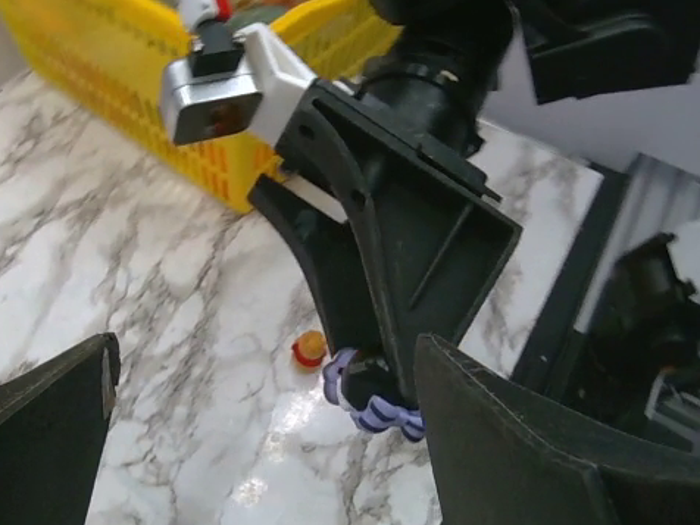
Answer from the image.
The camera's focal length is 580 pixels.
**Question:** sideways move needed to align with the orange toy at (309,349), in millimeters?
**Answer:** Right: 24 millimeters.

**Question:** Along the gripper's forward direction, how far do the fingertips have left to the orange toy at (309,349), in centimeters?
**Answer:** 19.5 centimeters.

